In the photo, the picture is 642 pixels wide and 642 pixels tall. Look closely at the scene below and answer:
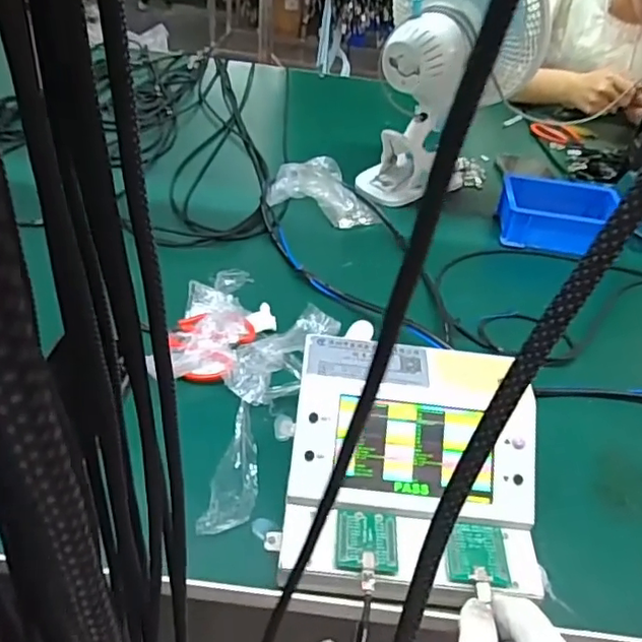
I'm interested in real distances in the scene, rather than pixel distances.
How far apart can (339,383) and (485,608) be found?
0.553ft

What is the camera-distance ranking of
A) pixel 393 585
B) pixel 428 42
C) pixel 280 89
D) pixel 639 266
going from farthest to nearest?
pixel 280 89 → pixel 639 266 → pixel 428 42 → pixel 393 585

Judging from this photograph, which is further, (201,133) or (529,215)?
(201,133)

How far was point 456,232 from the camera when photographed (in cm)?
80.4

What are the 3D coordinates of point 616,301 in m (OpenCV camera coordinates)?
(0.327, -0.022, 0.666)

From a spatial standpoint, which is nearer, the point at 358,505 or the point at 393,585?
the point at 393,585

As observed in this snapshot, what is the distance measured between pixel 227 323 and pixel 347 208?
0.842 ft

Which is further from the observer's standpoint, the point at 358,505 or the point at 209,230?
the point at 209,230

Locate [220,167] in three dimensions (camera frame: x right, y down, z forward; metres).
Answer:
(-0.136, -0.210, 0.818)

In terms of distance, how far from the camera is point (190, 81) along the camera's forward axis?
100.6 centimetres

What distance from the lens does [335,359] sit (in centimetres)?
44.0

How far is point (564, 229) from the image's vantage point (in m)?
0.71

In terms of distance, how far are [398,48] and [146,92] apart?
0.44 metres

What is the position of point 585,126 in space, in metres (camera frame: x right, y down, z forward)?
(0.448, -0.329, 1.016)

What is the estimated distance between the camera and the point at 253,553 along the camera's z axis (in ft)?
1.35

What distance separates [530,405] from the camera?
43.0cm

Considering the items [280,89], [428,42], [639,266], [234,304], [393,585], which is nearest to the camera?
[393,585]

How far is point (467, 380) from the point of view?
433mm

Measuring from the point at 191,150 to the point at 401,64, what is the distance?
1.035ft

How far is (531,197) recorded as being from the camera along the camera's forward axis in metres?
0.81

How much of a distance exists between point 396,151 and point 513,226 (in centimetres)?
18.8

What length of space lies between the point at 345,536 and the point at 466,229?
20.57 inches

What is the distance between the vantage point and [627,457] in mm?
504
